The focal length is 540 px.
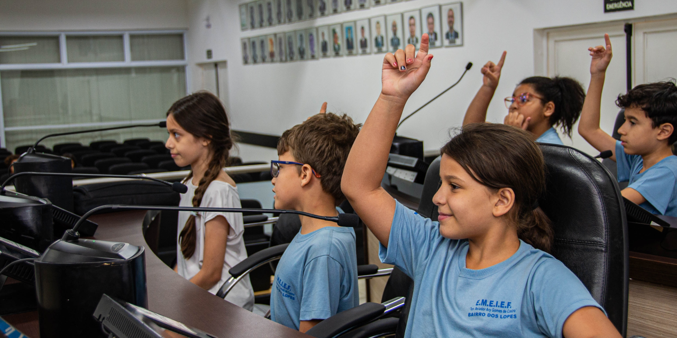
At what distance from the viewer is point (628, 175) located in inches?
91.4

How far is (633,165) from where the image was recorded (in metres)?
2.22

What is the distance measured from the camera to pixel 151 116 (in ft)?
34.3

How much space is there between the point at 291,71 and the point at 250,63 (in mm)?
1324

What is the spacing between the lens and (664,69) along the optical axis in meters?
3.52

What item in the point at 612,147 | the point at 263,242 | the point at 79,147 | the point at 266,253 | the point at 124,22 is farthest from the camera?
the point at 124,22

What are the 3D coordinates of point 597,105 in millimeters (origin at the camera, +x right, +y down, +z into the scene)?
(1132, -278, 2375)

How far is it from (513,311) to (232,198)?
1.16 metres

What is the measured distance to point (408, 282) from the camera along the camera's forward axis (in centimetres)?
161

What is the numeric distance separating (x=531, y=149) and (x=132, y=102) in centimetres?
1018

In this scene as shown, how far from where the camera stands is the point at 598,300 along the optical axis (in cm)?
108

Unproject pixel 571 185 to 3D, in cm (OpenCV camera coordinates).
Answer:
(49, 4, 114)

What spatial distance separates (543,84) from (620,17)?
4.77ft

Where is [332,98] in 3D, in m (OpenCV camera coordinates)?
(-0.07, -0.86, 6.66)

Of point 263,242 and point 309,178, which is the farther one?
point 263,242

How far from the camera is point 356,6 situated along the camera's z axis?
6.00m

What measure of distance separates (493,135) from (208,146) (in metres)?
1.25

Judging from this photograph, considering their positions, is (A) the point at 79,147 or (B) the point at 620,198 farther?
(A) the point at 79,147

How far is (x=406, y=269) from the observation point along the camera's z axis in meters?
1.26

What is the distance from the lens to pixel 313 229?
4.82ft

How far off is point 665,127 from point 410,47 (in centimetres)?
138

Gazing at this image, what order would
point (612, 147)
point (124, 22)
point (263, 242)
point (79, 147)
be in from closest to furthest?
1. point (612, 147)
2. point (263, 242)
3. point (79, 147)
4. point (124, 22)

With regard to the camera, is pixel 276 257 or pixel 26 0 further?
pixel 26 0
